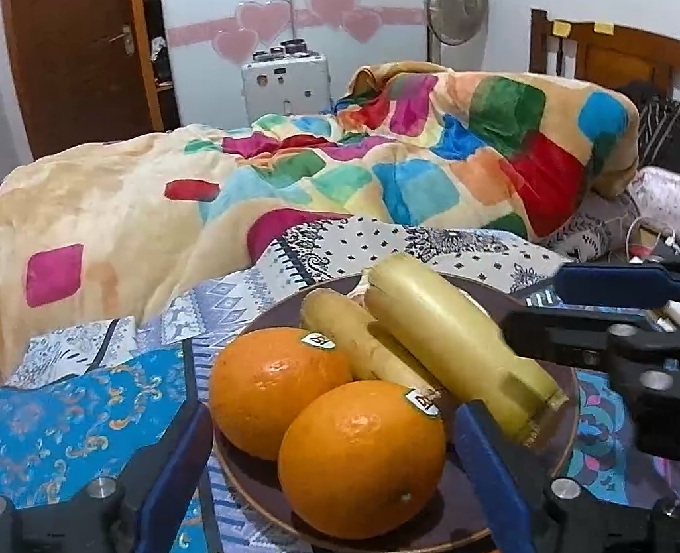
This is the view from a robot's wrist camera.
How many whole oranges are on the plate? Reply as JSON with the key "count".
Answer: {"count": 2}
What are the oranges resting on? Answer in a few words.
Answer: On a dark plate
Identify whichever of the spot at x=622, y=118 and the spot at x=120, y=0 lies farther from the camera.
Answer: spot at x=120, y=0
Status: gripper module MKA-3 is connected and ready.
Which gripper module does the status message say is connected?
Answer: The connected gripper module is MKA-3.
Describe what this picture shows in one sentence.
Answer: Dark gripper fingers surround a plate of fruit and pale yellowish stalk-like pieces on patterned cloth, with a colorful blanket on a bed behind it.
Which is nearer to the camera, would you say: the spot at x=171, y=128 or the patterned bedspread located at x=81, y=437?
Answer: patterned bedspread located at x=81, y=437
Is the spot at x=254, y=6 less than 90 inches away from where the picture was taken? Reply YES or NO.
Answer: YES.
